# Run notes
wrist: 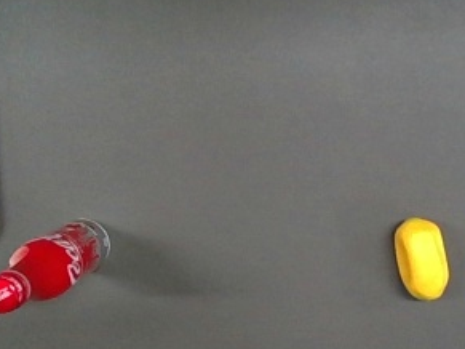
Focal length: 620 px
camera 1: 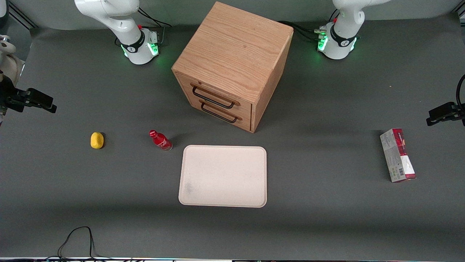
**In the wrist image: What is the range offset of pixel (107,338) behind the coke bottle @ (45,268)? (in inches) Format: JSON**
{"answer_in": 5.6}

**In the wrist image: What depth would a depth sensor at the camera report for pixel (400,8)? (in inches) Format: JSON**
{"answer_in": 23.2}

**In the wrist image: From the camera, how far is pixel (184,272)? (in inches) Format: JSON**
{"answer_in": 24.7}

